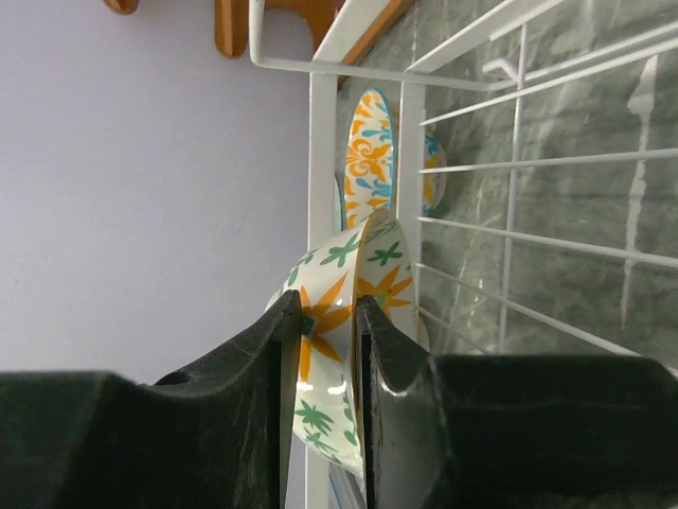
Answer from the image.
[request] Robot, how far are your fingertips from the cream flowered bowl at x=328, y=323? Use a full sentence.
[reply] Measured from the fingertips, the cream flowered bowl at x=328, y=323 is 0.011 m away.
